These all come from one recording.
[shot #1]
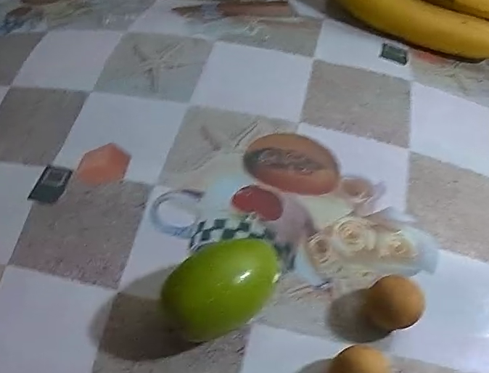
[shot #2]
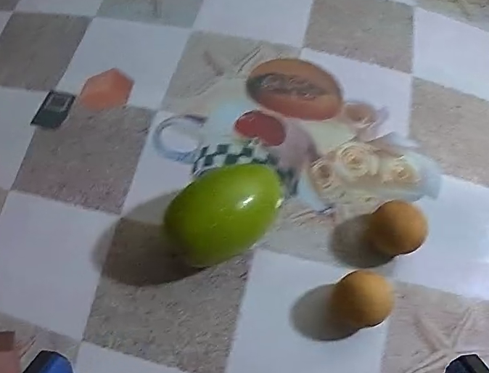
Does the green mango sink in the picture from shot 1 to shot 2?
no
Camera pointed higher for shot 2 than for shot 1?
no
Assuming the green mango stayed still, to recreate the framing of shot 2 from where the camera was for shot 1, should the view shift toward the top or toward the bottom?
toward the bottom
